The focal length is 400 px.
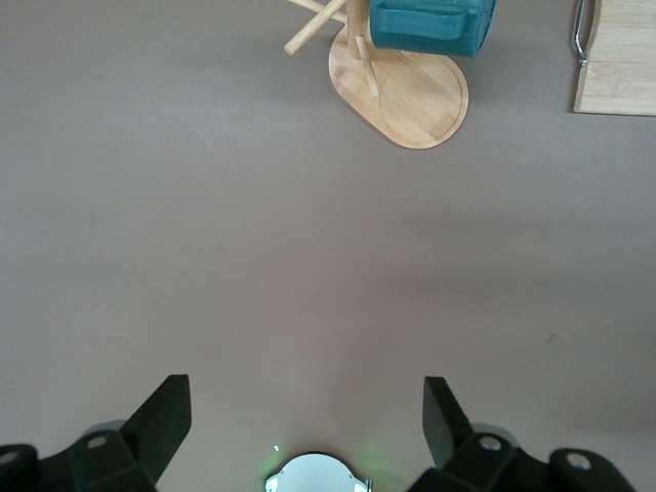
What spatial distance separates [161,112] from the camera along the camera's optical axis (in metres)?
0.60

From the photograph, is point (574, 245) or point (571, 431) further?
point (571, 431)

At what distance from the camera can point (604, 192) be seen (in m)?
0.60

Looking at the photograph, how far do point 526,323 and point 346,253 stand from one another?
32.0 cm

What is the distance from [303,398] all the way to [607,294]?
535 millimetres

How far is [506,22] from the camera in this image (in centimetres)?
55.6

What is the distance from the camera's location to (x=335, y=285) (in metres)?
0.65

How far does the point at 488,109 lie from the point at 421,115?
0.328ft

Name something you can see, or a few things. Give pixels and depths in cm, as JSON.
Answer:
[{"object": "cup", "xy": [431, 26], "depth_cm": 32.3}]

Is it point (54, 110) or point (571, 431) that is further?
point (571, 431)

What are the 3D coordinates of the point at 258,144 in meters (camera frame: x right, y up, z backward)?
(-0.111, 0.163, -0.608)

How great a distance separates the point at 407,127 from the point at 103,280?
55.7cm

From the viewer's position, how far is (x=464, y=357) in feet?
2.21

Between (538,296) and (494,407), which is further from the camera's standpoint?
(494,407)

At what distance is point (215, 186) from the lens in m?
0.62

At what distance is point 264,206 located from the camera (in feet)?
2.06

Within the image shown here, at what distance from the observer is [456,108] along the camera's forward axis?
0.57 meters

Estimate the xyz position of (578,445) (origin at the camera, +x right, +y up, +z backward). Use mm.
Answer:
(440, -347, -701)
